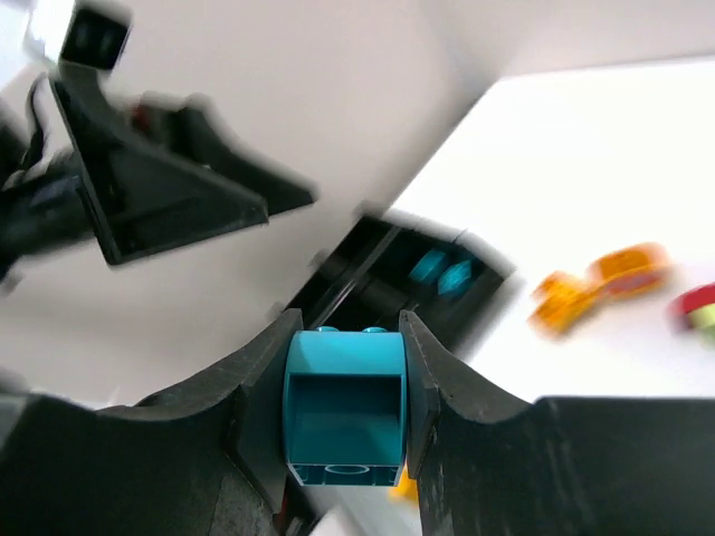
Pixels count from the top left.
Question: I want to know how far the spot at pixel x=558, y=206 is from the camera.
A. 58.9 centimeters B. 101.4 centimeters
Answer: A

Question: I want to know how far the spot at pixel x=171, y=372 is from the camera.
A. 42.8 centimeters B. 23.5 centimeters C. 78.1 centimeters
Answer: C

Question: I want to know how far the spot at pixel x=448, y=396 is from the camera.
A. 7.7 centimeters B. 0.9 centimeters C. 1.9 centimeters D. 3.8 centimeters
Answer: A

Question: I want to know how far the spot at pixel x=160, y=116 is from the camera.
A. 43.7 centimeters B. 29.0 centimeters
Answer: B

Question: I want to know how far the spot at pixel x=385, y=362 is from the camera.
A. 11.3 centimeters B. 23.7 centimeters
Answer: A

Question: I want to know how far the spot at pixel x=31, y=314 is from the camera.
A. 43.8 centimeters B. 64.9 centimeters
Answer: B

